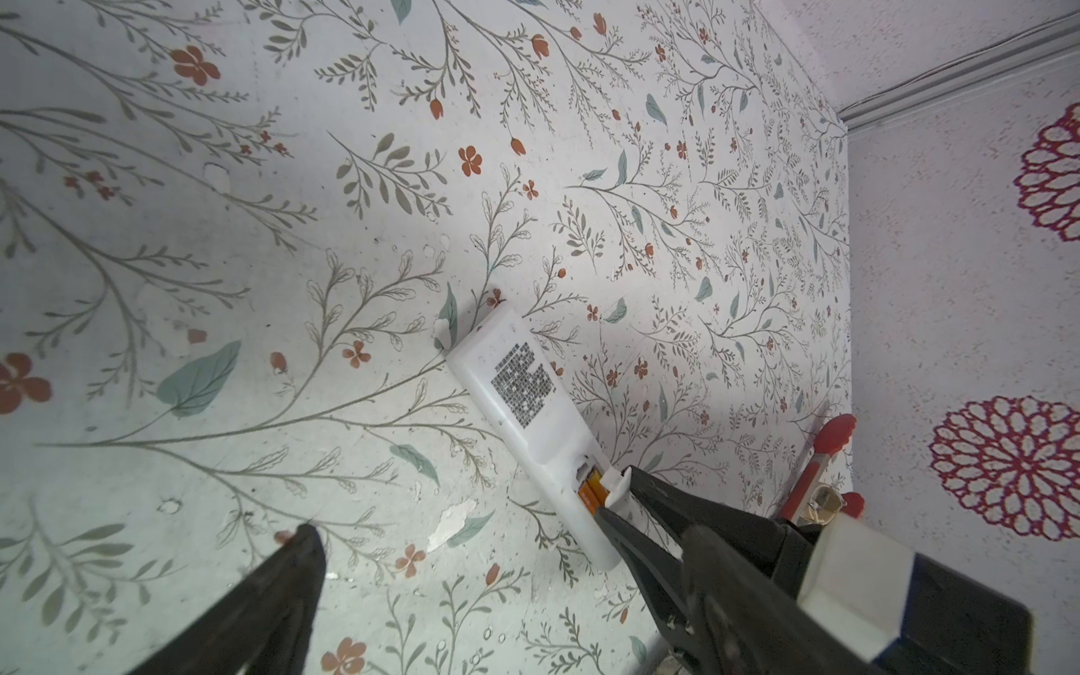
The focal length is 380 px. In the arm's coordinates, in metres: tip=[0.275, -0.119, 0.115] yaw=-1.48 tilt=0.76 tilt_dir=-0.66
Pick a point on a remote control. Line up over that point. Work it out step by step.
Remote control: at (526, 397)
Where the gripper would land: (379, 456)
Offset right in the picture ≈ 0.078 m
Offset up in the picture ≈ 0.024 m
Picture right, in the arm's axes = (cos(yaw), sin(yaw)) = (cos(-1.48), sin(-1.48)) = (0.091, -0.996)
Picture up, in the arm's axes = (-sin(yaw), cos(yaw)) = (0.996, 0.091)
Move = offset right × picture right + offset up × picture up = 0.078 × (0.091, -0.996) + 0.024 × (0.996, 0.091) = (0.031, -0.076) m
Target = tip + move = (0.275, -0.119) + (0.031, -0.076) = (0.306, -0.195) m
Length of the move = √(0.031² + (-0.076)²) = 0.082 m
Lined up already (within 0.02 m)? 0.082 ≥ 0.02, so no
